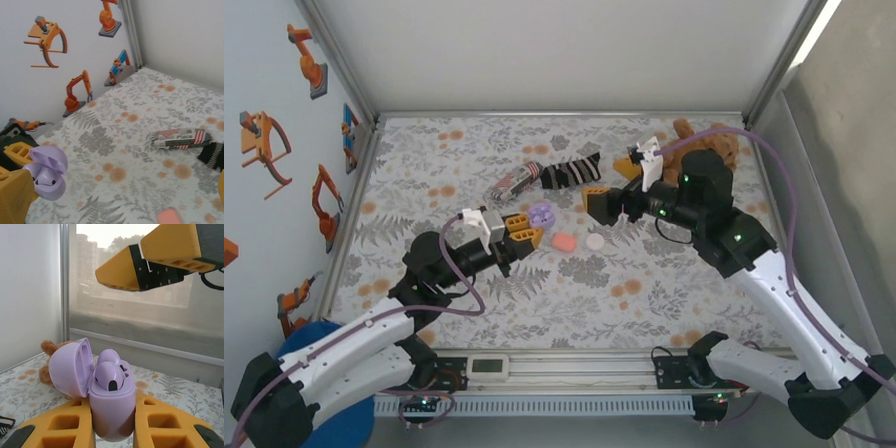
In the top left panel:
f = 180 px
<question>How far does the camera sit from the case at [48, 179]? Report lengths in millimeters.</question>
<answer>Close to 172 mm.</answer>
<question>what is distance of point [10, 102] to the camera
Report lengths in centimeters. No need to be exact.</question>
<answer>I'd estimate 71 cm.</answer>
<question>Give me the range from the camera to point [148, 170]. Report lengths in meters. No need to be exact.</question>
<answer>I'd say 0.49 m.</answer>
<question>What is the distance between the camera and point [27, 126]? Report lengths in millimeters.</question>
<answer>Roughly 779 mm from the viewpoint.</answer>
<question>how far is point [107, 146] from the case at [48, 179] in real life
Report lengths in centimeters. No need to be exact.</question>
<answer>The distance is about 43 cm.</answer>
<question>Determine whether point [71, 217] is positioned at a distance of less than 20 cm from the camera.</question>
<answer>no</answer>
